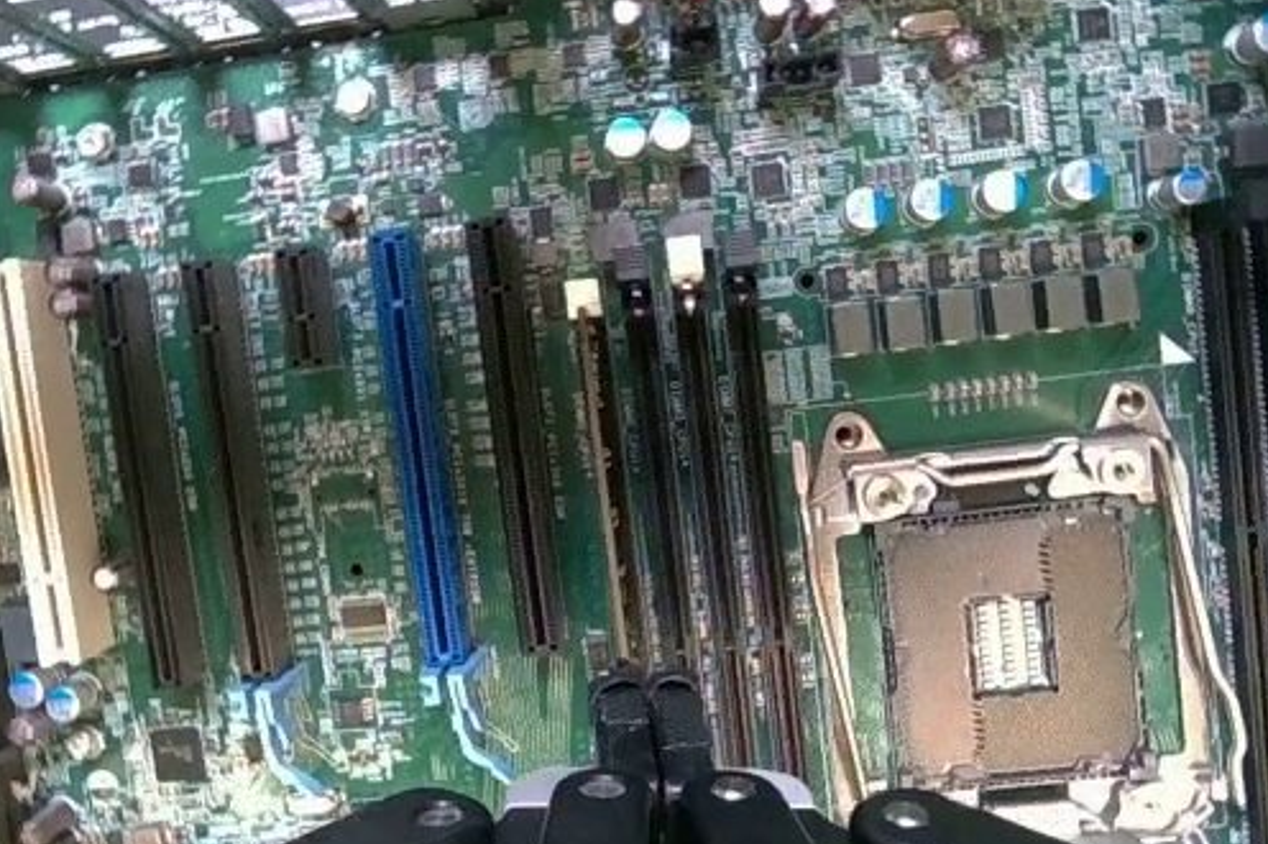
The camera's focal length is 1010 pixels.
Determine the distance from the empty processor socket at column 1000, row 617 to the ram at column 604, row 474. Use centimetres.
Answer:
That's roughly 8.7 cm.
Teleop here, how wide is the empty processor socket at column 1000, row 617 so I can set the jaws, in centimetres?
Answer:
Close to 4.7 cm.
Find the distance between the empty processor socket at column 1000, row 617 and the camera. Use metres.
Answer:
0.206 m from the camera.
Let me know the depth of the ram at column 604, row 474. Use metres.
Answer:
The ram at column 604, row 474 sits about 0.207 m away.
